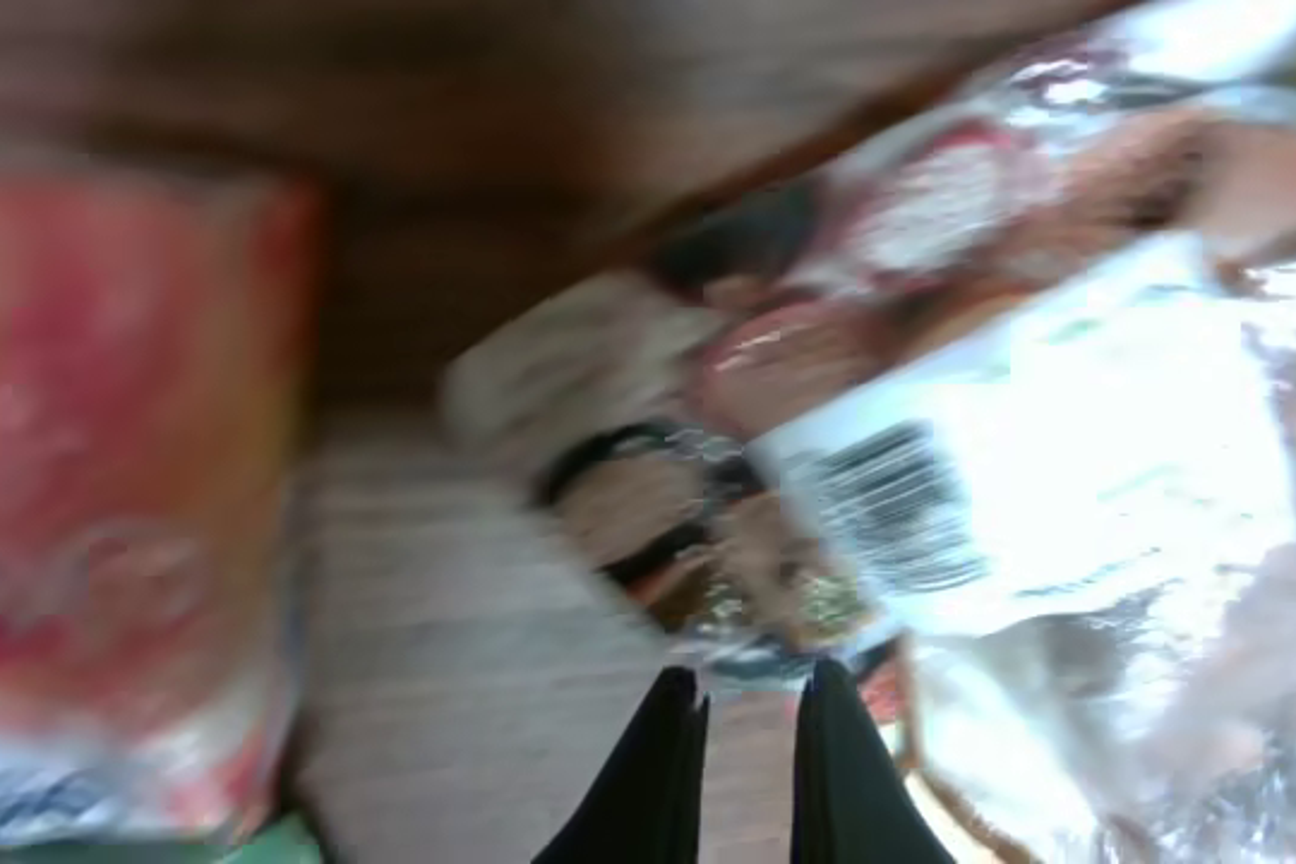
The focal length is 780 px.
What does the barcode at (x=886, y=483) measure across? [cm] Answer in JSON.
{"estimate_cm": 1.4}
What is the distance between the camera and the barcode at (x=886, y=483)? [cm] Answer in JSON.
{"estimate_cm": 8.2}
